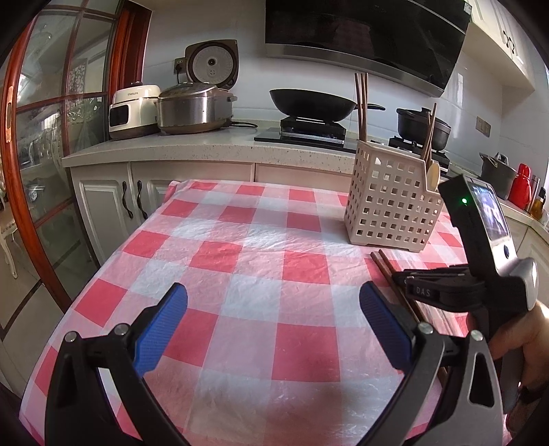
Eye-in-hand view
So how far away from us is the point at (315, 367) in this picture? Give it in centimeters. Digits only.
14.4
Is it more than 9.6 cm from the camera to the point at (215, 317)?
yes
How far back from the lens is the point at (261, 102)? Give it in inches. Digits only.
35.4
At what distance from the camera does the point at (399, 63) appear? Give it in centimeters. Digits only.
61.4
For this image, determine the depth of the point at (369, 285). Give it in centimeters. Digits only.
10.8
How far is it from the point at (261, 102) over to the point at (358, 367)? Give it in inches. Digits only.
41.5
